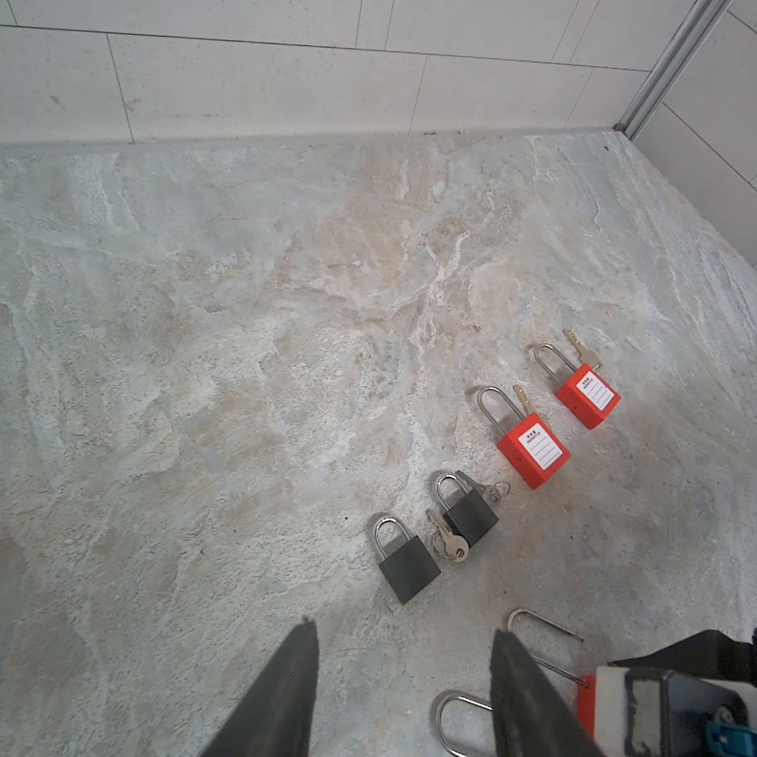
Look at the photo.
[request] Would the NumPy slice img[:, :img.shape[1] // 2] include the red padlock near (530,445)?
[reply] no
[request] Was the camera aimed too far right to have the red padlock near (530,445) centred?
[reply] no
